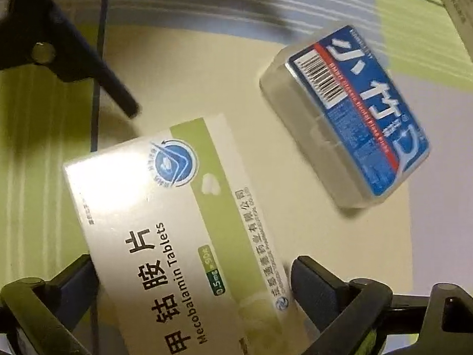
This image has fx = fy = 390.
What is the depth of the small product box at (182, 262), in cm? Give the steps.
True span ~ 5.7 cm
Endpoints: (105, 290), (269, 232)
Span in the image = sqrt((269 - 105)**2 + (290 - 232)**2) = 174 px
Distance = focal length * true span / span in the image = 390 * 5.7 / 174 = 12.8 cm
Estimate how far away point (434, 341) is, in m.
0.059
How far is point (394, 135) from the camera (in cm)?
15.3
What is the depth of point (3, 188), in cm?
14.6
